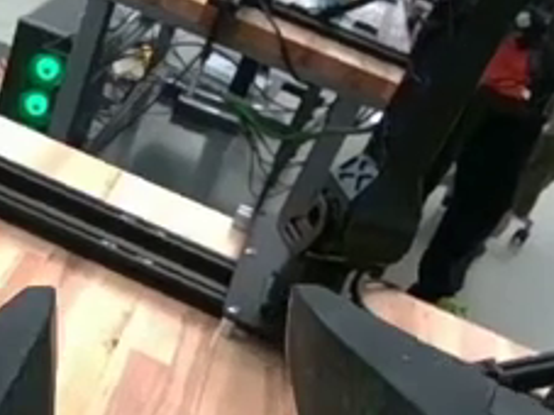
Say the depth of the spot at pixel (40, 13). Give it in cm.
228.6 centimeters
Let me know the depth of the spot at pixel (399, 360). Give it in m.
0.086 meters
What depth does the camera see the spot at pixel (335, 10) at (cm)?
184.5 centimeters
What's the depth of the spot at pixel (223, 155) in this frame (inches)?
110.9 inches
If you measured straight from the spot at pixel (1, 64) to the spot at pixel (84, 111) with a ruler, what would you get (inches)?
47.7 inches
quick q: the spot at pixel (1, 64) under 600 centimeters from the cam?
yes
